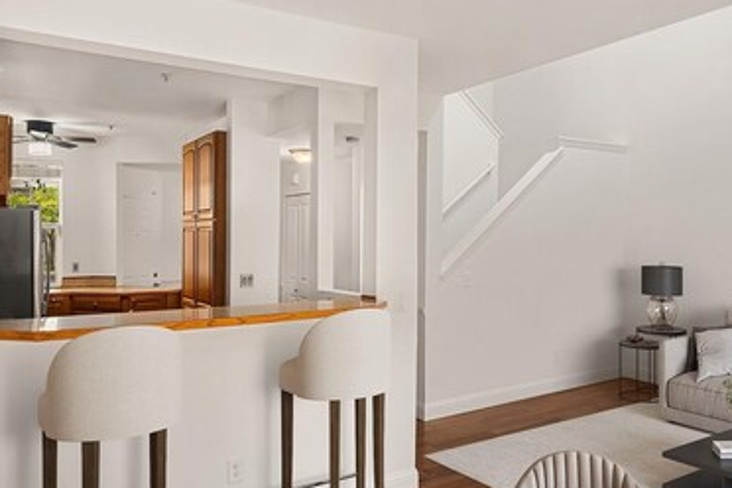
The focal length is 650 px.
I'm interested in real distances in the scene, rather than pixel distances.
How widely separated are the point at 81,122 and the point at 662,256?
5.61 m

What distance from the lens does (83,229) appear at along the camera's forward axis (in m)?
7.52

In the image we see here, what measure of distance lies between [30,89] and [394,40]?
2885 mm

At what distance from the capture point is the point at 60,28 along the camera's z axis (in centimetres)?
277

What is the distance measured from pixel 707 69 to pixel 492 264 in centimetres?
263

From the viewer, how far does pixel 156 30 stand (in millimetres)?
2956

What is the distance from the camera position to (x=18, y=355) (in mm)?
2735

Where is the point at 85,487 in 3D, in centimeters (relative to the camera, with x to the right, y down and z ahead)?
(-100, 87, 242)

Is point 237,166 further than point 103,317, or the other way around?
point 237,166

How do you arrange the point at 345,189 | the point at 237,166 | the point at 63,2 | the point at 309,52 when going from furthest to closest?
1. the point at 345,189
2. the point at 237,166
3. the point at 309,52
4. the point at 63,2

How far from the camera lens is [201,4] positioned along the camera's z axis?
3.05 m

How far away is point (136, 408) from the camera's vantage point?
2474 millimetres

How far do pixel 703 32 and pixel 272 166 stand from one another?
158 inches

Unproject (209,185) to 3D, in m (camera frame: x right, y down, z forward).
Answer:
(-1.23, -0.46, 5.35)

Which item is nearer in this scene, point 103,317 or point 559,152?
point 103,317

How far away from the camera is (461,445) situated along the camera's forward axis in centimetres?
447

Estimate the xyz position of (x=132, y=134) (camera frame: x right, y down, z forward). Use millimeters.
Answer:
(-2377, -1122, 6970)

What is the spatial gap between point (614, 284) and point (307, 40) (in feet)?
14.4

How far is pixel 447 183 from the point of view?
7256mm

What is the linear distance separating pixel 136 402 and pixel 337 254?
4.23 m

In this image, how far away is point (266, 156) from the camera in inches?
203

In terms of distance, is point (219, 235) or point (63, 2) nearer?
point (63, 2)

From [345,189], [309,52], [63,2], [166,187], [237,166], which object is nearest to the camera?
[63,2]
